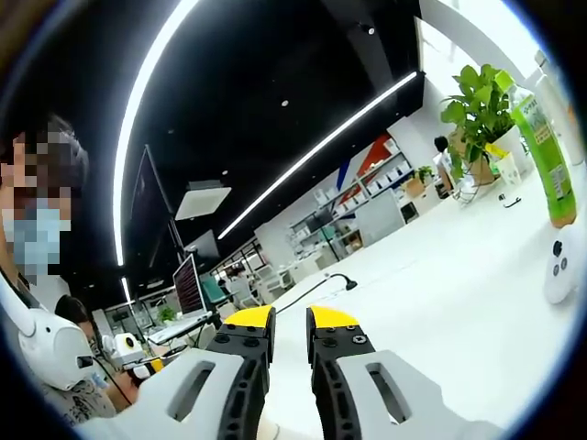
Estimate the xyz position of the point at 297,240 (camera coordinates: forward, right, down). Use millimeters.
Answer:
(5410, 161, 590)

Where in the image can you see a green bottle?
[543, 151]

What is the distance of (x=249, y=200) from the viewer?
15.193 ft

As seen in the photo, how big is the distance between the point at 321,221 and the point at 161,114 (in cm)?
350.8

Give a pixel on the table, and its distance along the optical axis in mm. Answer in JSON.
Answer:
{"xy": [440, 312], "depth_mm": 177}

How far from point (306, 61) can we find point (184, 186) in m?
2.785

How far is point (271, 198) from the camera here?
5.192 meters

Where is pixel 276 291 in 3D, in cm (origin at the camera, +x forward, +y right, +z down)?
(374.9, -31.4, 147.9)

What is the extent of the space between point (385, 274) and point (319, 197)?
5109mm

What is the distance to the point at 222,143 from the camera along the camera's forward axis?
2.684 meters

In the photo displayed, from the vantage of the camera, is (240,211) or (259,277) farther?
(240,211)

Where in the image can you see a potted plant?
(477, 96)

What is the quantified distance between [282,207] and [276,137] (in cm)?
278.4

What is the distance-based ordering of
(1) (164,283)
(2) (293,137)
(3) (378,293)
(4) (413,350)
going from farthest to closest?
(1) (164,283) → (2) (293,137) → (3) (378,293) → (4) (413,350)

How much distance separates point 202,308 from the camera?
0.634 meters

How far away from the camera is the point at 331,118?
10.994ft

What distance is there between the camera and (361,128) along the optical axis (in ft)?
13.519

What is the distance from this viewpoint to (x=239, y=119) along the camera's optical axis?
7.981 ft

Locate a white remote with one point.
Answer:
[558, 266]

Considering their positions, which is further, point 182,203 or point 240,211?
point 240,211

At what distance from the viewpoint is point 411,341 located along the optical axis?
168 mm
